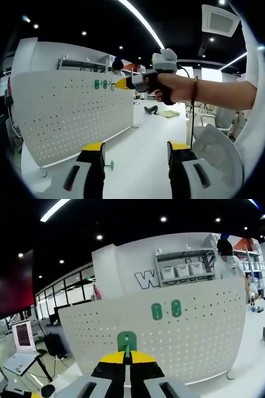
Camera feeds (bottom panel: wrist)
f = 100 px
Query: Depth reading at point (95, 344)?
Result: Depth: 33 centimeters.
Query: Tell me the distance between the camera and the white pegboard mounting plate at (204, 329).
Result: I'd say 23 centimeters.
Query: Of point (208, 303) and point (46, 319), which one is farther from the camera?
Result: Point (46, 319), I'd say.
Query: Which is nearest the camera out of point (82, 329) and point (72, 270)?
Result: Point (82, 329) is nearer.
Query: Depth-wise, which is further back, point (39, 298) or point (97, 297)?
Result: The farther one is point (39, 298).
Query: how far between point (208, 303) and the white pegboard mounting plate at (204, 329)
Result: approx 7 centimeters
